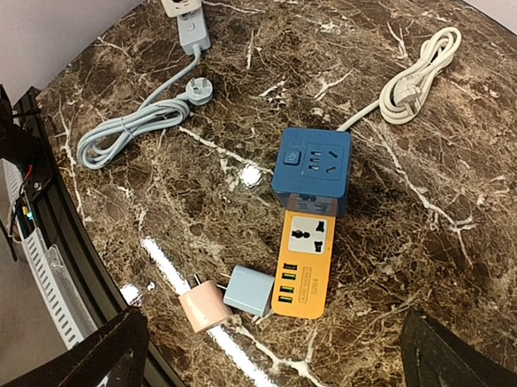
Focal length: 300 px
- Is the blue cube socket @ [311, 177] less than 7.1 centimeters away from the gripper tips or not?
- nope
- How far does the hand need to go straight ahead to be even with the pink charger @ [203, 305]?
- 13.0 centimeters
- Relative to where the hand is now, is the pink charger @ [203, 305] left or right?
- left
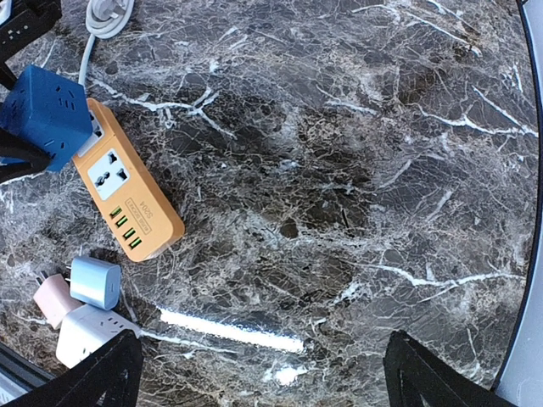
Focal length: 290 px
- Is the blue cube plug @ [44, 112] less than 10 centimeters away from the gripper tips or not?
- nope
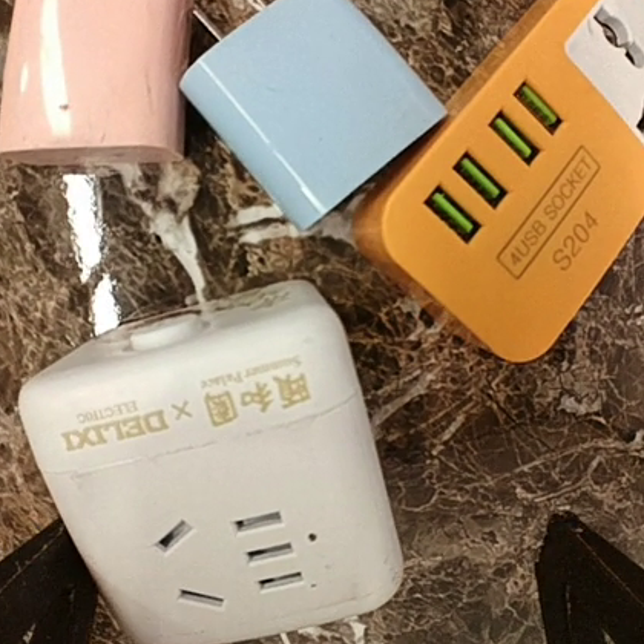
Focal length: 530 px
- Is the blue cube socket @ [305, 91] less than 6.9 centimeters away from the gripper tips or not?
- nope
